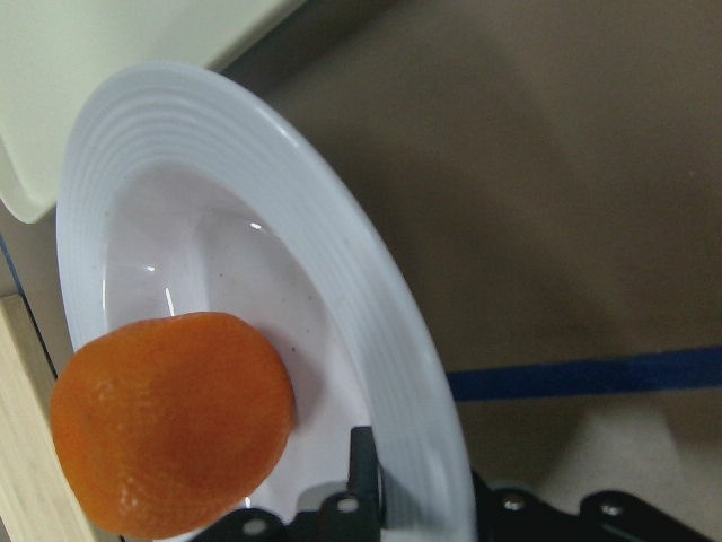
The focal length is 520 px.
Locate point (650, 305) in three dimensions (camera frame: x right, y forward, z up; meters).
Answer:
(0.068, 0.124, -0.008)

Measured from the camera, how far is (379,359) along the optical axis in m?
0.112

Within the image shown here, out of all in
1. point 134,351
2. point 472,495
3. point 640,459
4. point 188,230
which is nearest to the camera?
point 472,495

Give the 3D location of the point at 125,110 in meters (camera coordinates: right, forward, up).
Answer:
(-0.072, 0.158, 0.049)

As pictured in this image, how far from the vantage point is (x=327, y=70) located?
0.158 meters

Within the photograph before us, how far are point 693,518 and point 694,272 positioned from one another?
0.064m

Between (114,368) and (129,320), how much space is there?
0.248ft

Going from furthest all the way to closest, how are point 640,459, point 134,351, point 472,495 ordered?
1. point 134,351
2. point 640,459
3. point 472,495

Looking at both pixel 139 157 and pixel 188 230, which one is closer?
pixel 139 157

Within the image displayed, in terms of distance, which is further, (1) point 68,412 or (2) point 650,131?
(1) point 68,412

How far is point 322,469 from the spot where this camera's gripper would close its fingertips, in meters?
0.047

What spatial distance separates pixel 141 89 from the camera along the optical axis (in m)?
0.149

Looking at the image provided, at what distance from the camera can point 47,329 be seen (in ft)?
1.130

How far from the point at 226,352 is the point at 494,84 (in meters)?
0.111

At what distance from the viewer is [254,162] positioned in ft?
0.423

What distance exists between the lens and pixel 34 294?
34.3 cm

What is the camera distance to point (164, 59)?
19.9 cm

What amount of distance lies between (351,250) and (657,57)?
3.00 inches

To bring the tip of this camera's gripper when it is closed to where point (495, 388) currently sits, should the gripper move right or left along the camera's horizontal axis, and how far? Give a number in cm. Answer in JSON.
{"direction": "right", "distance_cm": 2.7}

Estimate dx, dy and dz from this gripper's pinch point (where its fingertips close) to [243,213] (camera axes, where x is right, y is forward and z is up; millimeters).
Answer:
(-52, 15, 77)

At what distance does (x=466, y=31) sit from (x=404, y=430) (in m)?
0.098

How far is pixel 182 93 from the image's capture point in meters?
0.140

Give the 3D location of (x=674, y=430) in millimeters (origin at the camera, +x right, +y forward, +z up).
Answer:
(76, 128, -39)

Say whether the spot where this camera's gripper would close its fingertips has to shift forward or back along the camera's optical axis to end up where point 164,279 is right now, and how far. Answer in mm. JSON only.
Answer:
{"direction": "forward", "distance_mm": 51}

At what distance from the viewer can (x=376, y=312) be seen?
11.1 centimetres

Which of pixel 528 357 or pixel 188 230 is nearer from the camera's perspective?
pixel 528 357

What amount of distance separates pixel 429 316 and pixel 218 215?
8.1 cm
